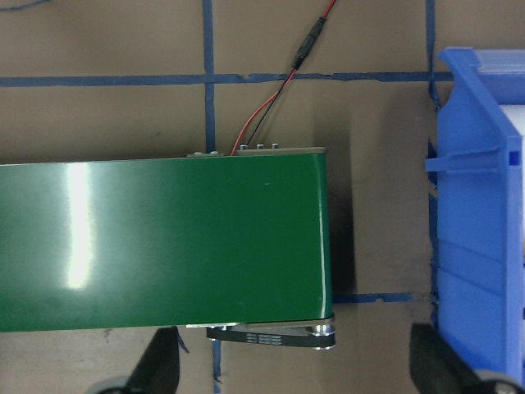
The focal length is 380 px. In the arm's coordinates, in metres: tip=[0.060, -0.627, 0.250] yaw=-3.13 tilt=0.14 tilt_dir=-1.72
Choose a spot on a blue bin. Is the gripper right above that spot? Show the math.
Blue bin: pixel (478, 162)
Spot straight below the gripper: (274, 267)
Offset right in the image ≈ 0.169 m
Offset up in the image ≈ 0.087 m
Image right, in the arm's axes = (cos(yaw), sin(yaw)) = (cos(-3.13), sin(-3.13)) = (-1.000, -0.012)
Image up, in the arm's axes = (-sin(yaw), cos(yaw)) = (0.012, -1.000)
Move = offset right × image right + offset up × image up = 0.169 × (-1.000, -0.012) + 0.087 × (0.012, -1.000) = (-0.168, -0.089) m
Goal = tip + move = (0.060, -0.627) + (-0.168, -0.089) = (-0.108, -0.716) m
Length of the move = √((-0.168)² + (-0.089)²) = 0.190 m
Lined up (within 0.02 m)? 0.190 ≥ 0.02, so no
